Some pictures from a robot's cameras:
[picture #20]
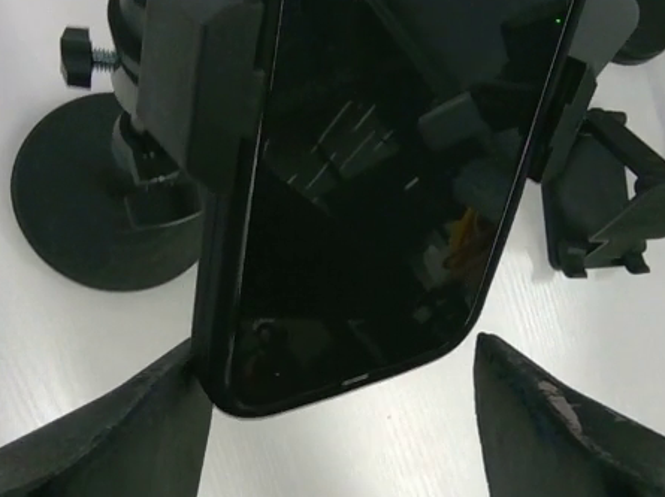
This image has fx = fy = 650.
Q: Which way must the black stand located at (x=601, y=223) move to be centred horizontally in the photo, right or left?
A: Left
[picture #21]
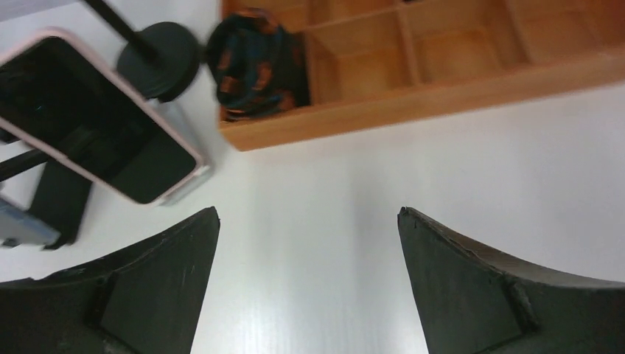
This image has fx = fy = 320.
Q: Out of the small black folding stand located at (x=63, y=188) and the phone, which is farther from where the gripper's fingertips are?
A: The small black folding stand
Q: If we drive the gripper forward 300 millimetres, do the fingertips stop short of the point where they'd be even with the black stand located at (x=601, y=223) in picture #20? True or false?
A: False
